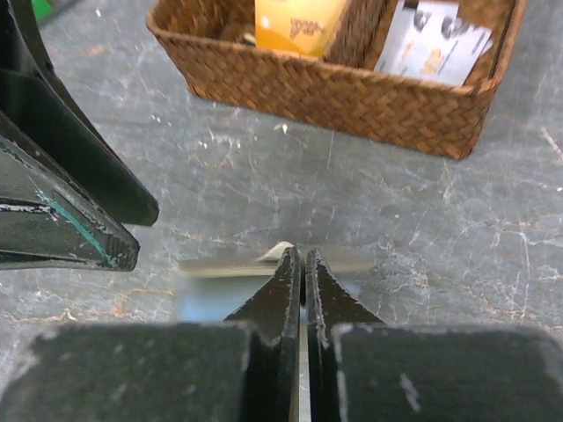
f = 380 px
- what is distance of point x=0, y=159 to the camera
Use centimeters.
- 13.0 cm.
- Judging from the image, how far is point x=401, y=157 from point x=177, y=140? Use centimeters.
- 19.7 cm.
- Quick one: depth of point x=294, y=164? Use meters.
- 0.312 m.
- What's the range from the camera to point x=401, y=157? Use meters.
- 0.290 m.
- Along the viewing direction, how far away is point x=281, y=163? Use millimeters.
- 315 mm.
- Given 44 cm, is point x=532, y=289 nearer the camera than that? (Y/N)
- Y.
